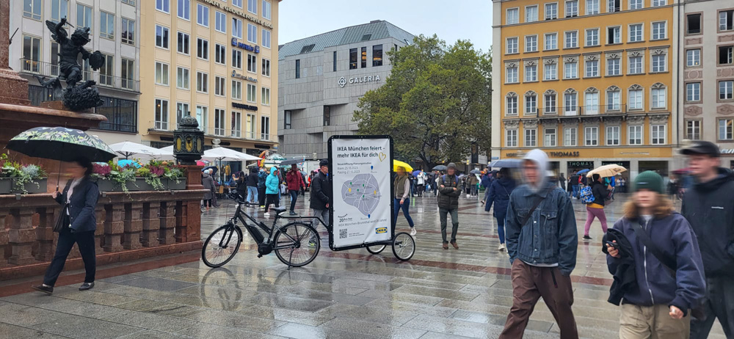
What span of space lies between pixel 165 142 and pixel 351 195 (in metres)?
36.6

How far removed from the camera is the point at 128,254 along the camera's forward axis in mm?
8398

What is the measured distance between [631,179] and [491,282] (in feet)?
13.2

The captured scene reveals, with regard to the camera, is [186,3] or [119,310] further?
[186,3]

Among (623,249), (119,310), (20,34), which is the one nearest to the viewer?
(623,249)

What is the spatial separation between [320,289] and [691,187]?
4329 mm

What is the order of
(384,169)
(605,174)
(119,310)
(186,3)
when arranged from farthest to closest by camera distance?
(186,3) → (605,174) → (384,169) → (119,310)

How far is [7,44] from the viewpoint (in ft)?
32.6

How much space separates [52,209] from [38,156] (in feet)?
2.89

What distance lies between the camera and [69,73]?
1014 cm

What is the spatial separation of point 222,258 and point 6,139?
449 centimetres

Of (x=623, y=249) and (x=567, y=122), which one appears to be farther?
(x=567, y=122)

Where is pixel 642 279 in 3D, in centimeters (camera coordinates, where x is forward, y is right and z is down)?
(335, 169, 68)

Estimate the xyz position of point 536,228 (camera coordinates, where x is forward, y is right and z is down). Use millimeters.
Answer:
(4148, 1281, 448)

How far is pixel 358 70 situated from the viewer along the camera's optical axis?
67125 mm

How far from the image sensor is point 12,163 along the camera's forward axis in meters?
7.06

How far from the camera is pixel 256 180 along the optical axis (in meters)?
21.1

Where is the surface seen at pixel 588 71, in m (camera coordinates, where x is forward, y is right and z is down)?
(48.47, 19.58, -8.67)

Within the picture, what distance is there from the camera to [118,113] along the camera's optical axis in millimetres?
38094

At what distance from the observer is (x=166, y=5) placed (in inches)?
1636

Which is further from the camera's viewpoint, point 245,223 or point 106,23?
point 106,23

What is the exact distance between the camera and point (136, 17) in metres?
39.2

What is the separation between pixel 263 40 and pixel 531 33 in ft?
81.1
